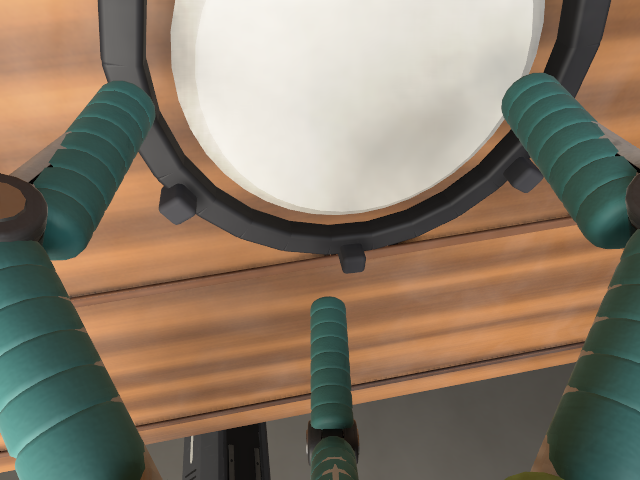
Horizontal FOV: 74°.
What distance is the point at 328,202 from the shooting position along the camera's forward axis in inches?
6.61

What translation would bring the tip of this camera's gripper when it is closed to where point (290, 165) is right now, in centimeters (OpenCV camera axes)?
(-1.3, -1.1, 2.4)

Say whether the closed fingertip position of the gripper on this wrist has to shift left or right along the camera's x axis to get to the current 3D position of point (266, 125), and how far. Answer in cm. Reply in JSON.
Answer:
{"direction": "left", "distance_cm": 2.0}

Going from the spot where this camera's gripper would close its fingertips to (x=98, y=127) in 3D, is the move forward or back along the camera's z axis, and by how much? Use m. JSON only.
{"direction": "back", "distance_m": 0.041}

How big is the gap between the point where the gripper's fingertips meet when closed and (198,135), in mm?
50

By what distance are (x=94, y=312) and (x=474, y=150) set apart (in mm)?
239

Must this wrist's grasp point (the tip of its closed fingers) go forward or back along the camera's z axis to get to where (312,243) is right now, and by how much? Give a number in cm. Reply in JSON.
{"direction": "forward", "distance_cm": 5.2}

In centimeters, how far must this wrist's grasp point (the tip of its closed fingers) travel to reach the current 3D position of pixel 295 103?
3.1

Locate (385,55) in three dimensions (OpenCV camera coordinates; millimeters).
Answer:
(20, -56, 131)

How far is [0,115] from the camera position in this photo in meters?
0.174

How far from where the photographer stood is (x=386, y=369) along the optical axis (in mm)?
387

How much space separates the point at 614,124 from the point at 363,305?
0.186 m

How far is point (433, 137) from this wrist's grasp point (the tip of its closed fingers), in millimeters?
51

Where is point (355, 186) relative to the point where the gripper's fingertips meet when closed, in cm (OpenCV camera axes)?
(1.1, -0.5, 3.5)

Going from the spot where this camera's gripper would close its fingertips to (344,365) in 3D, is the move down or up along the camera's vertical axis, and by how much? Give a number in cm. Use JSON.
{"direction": "down", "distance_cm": 5.8}

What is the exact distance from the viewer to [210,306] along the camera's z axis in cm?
28.2

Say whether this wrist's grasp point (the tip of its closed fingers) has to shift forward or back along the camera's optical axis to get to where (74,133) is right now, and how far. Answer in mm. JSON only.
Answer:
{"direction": "back", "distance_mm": 44}

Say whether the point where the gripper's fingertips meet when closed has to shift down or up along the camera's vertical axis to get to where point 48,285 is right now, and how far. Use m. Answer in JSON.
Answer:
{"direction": "down", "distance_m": 0.022}

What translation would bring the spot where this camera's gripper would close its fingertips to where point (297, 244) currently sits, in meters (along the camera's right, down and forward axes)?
(-0.012, 0.017, 0.051)

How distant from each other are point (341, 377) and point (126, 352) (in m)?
0.217
